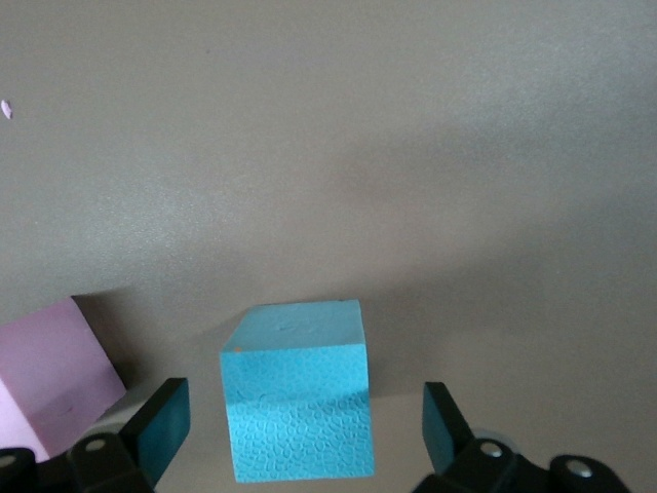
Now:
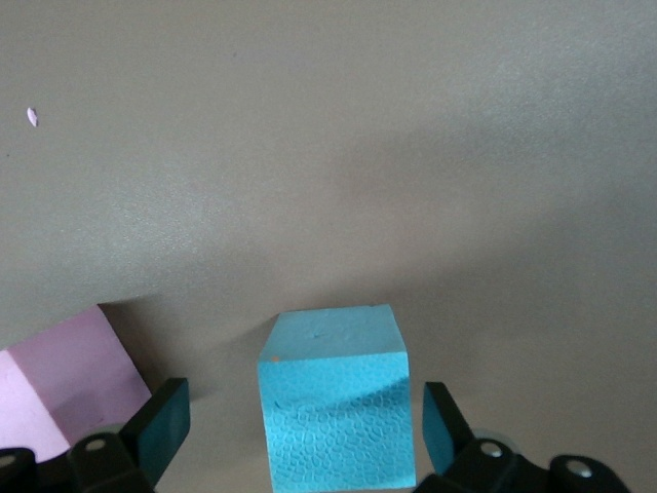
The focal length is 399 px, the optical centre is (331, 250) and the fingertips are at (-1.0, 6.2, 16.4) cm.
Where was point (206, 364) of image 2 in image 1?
[179, 356]
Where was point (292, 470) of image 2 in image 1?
[253, 459]
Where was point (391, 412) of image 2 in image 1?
[350, 402]
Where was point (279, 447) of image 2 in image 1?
[241, 436]
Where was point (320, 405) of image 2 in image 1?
[281, 395]
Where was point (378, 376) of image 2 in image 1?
[337, 367]
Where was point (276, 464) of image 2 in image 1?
[239, 453]
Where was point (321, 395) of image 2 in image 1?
[282, 385]
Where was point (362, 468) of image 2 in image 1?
[322, 457]
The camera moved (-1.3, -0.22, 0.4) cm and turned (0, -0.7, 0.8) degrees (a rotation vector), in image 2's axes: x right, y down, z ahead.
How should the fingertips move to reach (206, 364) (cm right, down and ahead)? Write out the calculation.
Same point in image 1: (179, 356)
Lens distortion: small
Corrected for the turn = (179, 356) rotated by (0, 0.7, -0.8) degrees = (186, 358)
Disparity in x = 186 - 206 = -20 px
Pixels from centre = 186 - 331 = -145 px
Depth = (focal length * move right - pixels from centre * move ahead) / disparity = (399 * (-1.3) - (-145) * 0.4) / (-20) = (-518.7 - (-58)) / (-20) = -460.7 / (-20) = 23.0 cm
Right of the camera = (x - centre x) * depth / focal length = (206 - 331) * 23.0 / 399 = -7.2 cm
Down from the camera = (y - centre y) * depth / focal length = (364 - 250) * 23.0 / 399 = 6.6 cm
From the fingertips = (right, down, depth) - fingertips = (-7.2, 6.6, 23.0) - (-1.0, 6.2, 16.4) = (-6.2, 0.4, 6.6) cm
Between the fingers? no
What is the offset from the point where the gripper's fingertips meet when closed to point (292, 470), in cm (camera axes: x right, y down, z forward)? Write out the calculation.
Same point in image 1: (253, 459)
Lens distortion: small
Corrected for the turn = (253, 459) rotated by (0, 0.7, -0.8) degrees = (261, 460)
Disparity in x = 261 - 292 = -31 px
Pixels from centre = 261 - 331 = -70 px
Depth = (focal length * move right - pixels from centre * move ahead) / disparity = (399 * (-1.3) - (-70) * 0.4) / (-31) = (-518.7 - (-28)) / (-31) = -490.7 / (-31) = 15.8 cm
Right of the camera = (x - centre x) * depth / focal length = (292 - 331) * 15.8 / 399 = -1.5 cm
Down from the camera = (y - centre y) * depth / focal length = (470 - 250) * 15.8 / 399 = 8.7 cm
From the fingertips = (right, down, depth) - fingertips = (-1.5, 8.7, 15.8) - (-1.0, 6.2, 16.4) = (-0.5, 2.5, -0.6) cm
Between the fingers? no
